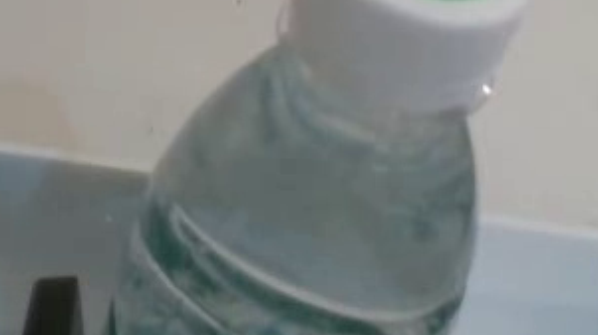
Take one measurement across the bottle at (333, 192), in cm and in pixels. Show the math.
True span ≈ 5.2 cm
Edges: (175, 139), (474, 241)
Span in the image = √((474 − 175)² + (241 − 139)²) = 316 px
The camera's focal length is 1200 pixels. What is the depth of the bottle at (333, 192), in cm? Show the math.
Depth = focal length × true span ÷ span in the image = 1200 × 5.2 ÷ 316 = 19.7 cm
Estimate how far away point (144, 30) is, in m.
0.446
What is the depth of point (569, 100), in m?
0.460
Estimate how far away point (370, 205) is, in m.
0.185
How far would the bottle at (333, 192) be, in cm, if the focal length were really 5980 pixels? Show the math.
Depth = focal length × true span ÷ span in the image = 5980 × 5.2 ÷ 316 = 98.4 cm
